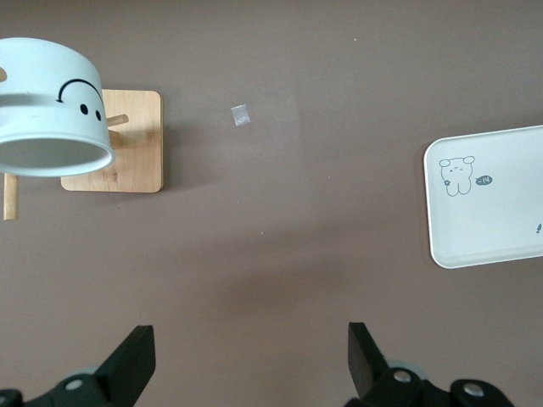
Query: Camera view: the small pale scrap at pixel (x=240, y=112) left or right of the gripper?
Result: Left.
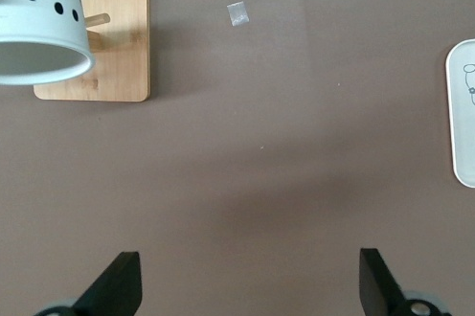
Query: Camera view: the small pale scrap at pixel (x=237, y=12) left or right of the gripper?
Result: Left.
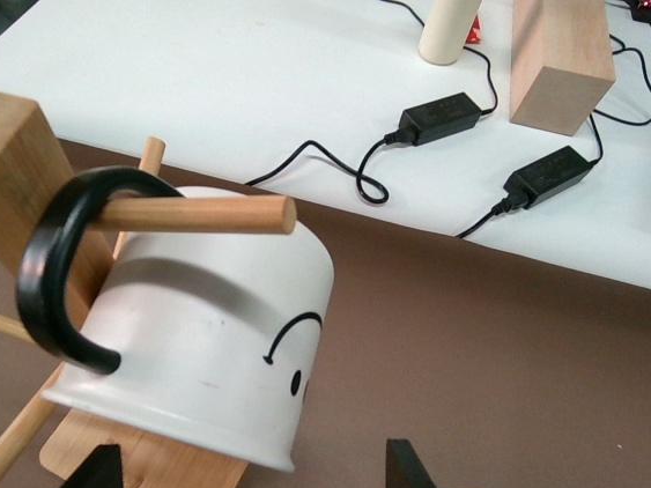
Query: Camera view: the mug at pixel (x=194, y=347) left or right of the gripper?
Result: Left.
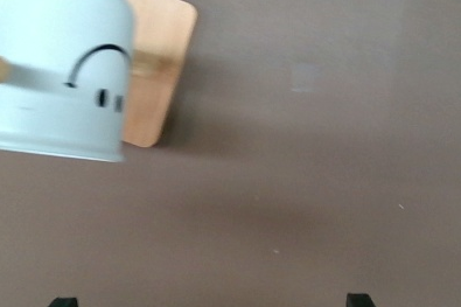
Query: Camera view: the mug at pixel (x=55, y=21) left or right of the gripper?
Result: Left.
